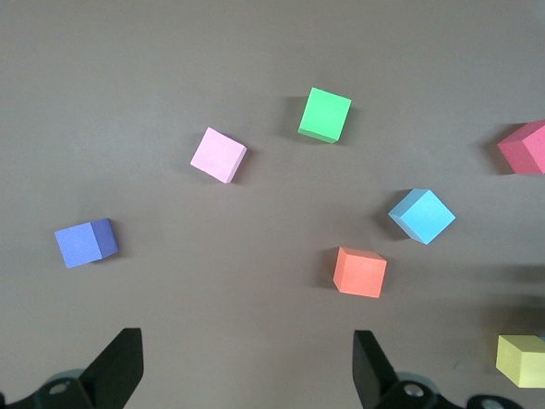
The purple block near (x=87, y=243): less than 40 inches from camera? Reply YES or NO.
YES.
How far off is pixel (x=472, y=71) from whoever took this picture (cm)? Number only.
57.7
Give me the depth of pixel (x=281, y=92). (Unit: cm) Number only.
58.4
